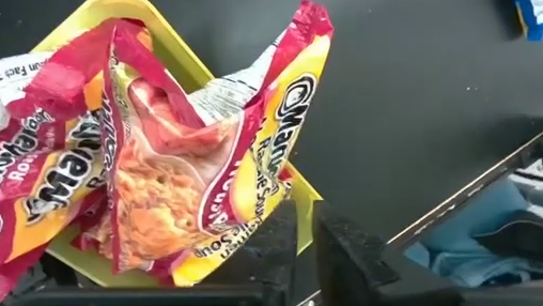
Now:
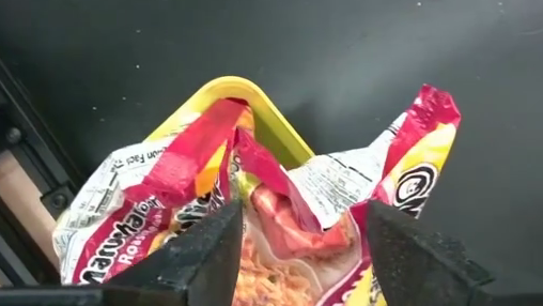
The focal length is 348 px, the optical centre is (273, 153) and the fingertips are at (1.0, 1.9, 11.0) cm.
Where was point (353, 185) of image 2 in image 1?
[240, 95]
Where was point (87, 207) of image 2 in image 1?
out of view
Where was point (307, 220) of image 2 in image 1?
[189, 119]
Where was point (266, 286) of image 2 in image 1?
[157, 187]
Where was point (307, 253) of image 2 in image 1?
[183, 149]
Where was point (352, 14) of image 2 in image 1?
out of view
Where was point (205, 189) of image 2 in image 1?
[97, 103]
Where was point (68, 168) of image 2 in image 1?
out of view
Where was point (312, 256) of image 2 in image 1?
[190, 153]
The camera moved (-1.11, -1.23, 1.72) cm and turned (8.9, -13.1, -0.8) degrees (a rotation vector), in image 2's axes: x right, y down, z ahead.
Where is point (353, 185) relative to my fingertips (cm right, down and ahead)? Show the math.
In image 1: (240, 95)
Lens distortion: small
With the camera's turn undone = (240, 95) rotated by (-8.9, 13.1, 0.8) degrees = (320, 150)
Shift in y = 150 - 185 = -35 px
Pixels from centre = 150 - 153 = -3 px
Depth = (focal length * move down - pixels from centre * move ahead) / shift = (348 * (-1.23) - (-3) * 1.72) / (-35) = (-428.04 - (-5.16)) / (-35) = -422.88 / (-35) = 12.1 cm
Right of the camera = (x - centre x) * depth / focal length = (353 - 273) * 12.1 / 348 = 2.8 cm
Down from the camera = (y - centre y) * depth / focal length = (185 - 153) * 12.1 / 348 = 1.1 cm
From the fingertips = (right, down, depth) - fingertips = (2.8, 1.1, 12.1) - (1.0, 1.9, 11.0) = (1.8, -0.8, 1.1) cm
Between the fingers? maybe
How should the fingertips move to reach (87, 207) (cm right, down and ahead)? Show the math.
In image 1: out of view, so can't triangulate
Estimated depth ~ 14.5 cm
Right of the camera = (x - centre x) * depth / focal length = (87 - 273) * 14.5 / 348 = -7.8 cm
Down from the camera = (y - centre y) * depth / focal length = (207 - 153) * 14.5 / 348 = 2.2 cm
From the fingertips = (right, down, depth) - fingertips = (-7.8, 2.2, 14.5) - (1.0, 1.9, 11.0) = (-8.8, 0.3, 3.5) cm
Between the fingers? no
